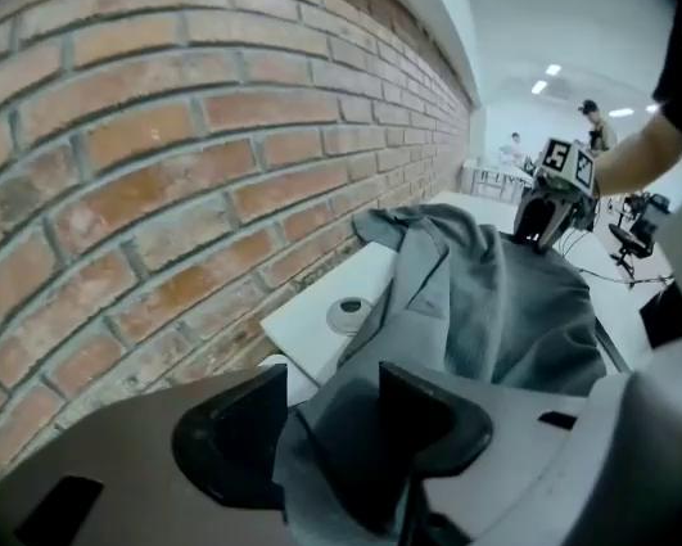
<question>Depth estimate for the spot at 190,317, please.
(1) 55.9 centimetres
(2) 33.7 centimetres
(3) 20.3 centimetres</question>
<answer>(3)</answer>
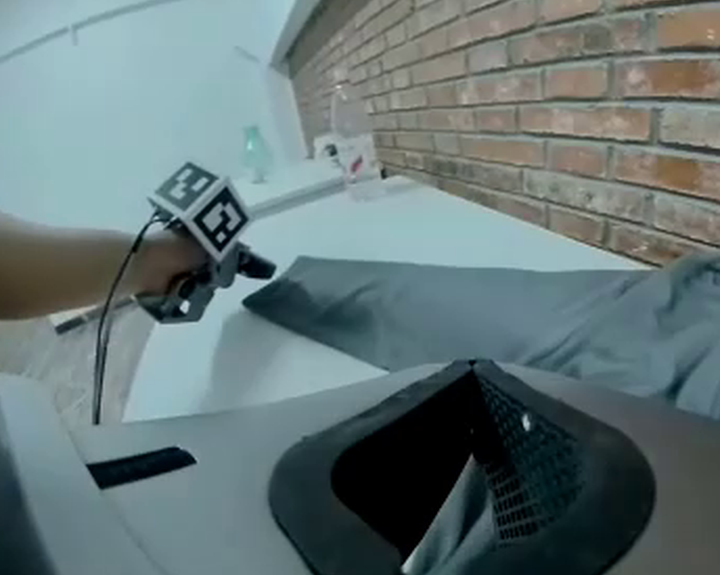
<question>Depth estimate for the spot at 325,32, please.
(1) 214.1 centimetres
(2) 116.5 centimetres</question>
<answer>(2)</answer>
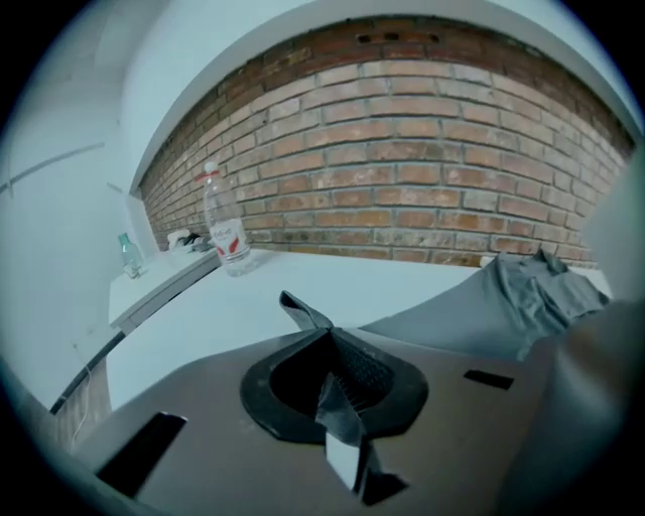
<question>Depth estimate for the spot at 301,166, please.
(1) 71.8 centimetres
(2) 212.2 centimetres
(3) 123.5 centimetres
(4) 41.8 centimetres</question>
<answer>(4)</answer>
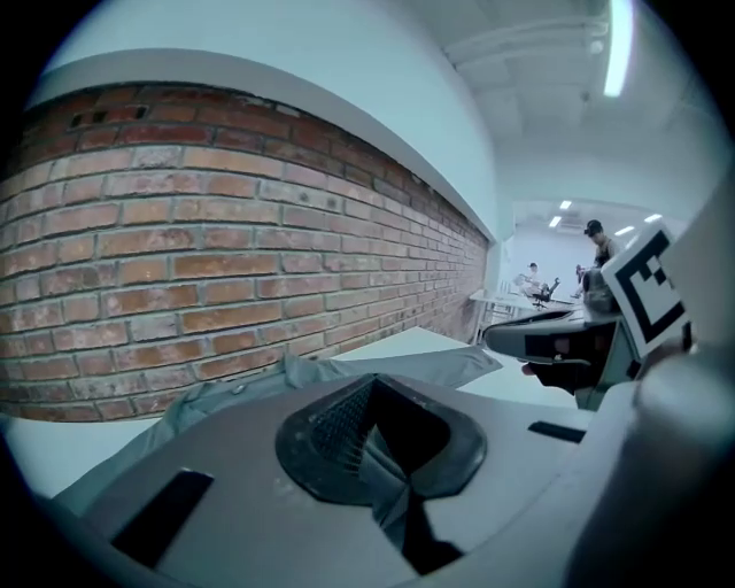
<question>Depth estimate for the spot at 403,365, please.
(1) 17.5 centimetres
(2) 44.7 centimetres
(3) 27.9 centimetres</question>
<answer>(2)</answer>
